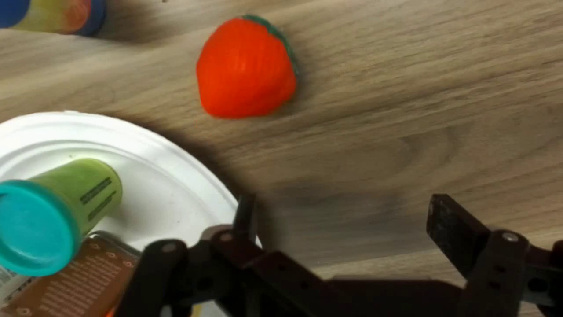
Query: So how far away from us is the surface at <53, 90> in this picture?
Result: Depth: 188 mm.
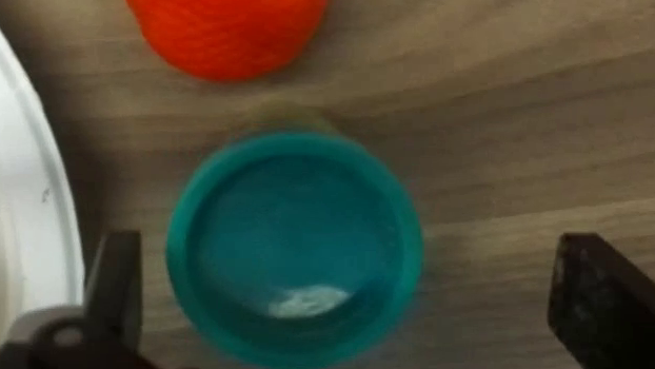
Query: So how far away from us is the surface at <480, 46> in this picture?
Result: Depth: 199 mm.
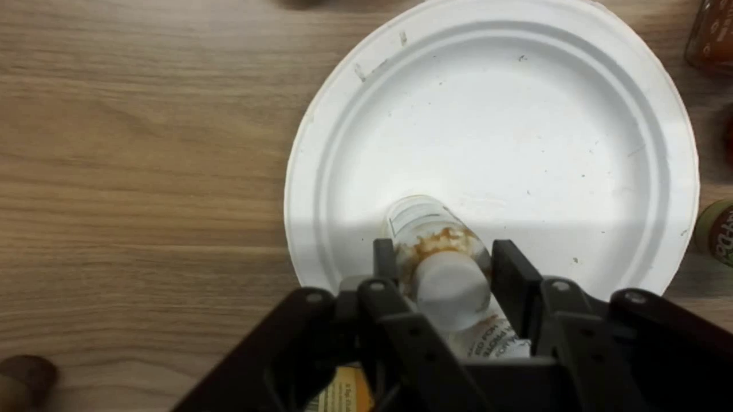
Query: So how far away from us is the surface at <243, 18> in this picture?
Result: Depth: 211 mm.
